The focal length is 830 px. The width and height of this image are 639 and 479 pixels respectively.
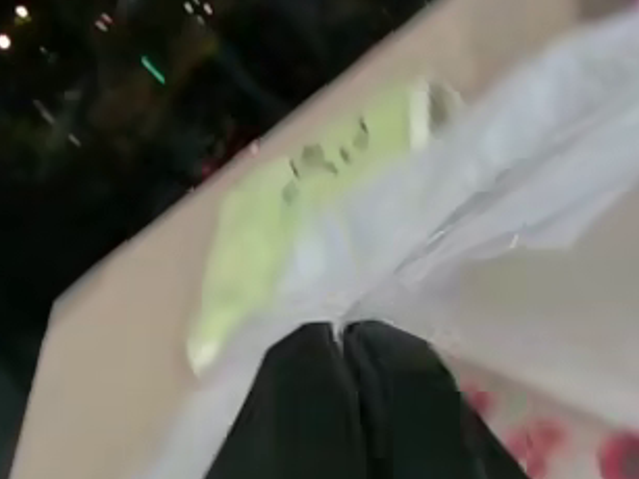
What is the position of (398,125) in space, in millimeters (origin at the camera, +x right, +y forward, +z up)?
(38, 411, 55)

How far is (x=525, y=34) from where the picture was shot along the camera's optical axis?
1.537 feet

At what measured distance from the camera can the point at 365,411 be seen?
0.074 metres

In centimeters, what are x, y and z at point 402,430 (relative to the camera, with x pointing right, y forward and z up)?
(0.7, 7.0, -1.6)

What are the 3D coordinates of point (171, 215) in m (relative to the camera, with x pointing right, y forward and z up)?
(-0.129, 0.712, 0.020)

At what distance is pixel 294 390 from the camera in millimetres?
75

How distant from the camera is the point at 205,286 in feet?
1.544

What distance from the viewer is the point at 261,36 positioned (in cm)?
92.3

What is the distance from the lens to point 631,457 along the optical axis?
0.787 ft

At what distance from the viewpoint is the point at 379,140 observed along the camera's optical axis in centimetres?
41.5

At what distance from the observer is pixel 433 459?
67 millimetres

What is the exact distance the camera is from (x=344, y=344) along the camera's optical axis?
3.56 inches
